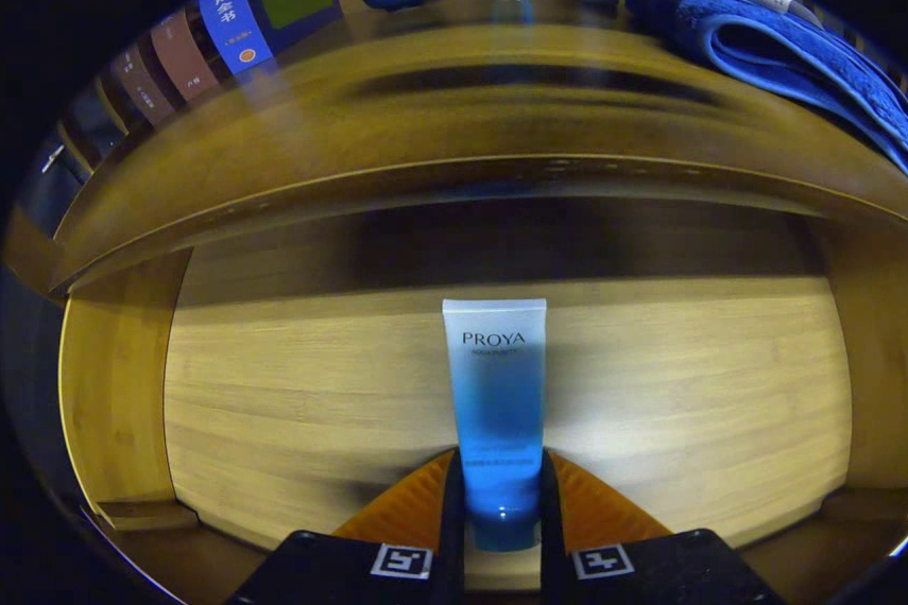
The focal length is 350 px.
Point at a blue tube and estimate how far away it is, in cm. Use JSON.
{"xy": [495, 327], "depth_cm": 11.0}
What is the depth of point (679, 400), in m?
0.149
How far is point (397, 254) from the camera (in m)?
0.175
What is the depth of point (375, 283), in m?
0.171
